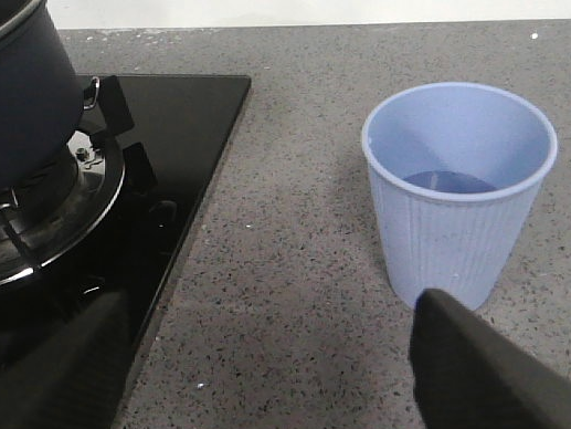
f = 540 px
Of the point at <484, 12> and the point at <160, 358>, nearest the camera position is the point at <160, 358>.
Comparing the point at <325, 398> and the point at <317, 34>, the more distant object is the point at <317, 34>.
The point at <312, 75> is at a depth of forty-eight centimetres.
Checking the point at <442, 103> against the point at <373, 1>, the one with less depth is the point at <442, 103>.
